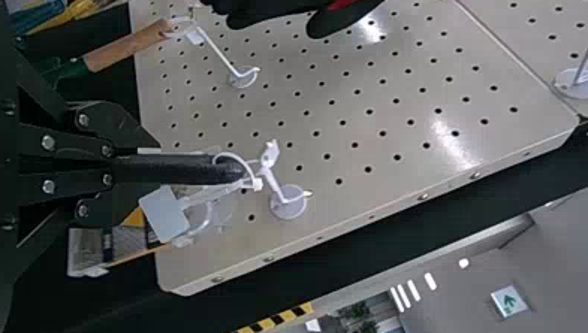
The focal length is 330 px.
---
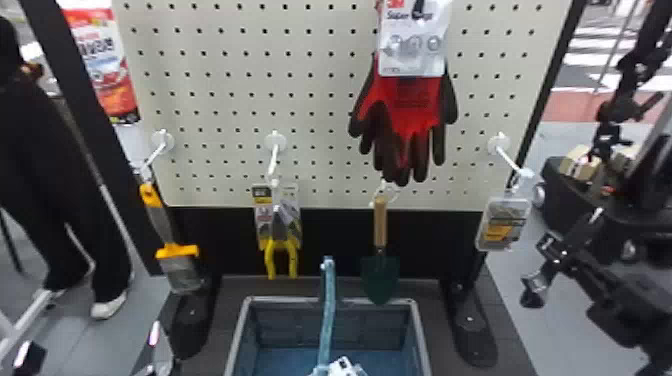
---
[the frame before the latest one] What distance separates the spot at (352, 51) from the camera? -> 0.369 metres
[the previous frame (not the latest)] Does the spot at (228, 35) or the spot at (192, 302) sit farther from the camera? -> the spot at (228, 35)
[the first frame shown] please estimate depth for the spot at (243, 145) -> 0.342 metres
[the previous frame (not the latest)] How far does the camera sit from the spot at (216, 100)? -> 0.379 metres
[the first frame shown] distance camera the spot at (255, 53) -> 0.402 metres
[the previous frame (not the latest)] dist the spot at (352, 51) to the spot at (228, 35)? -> 0.171 metres
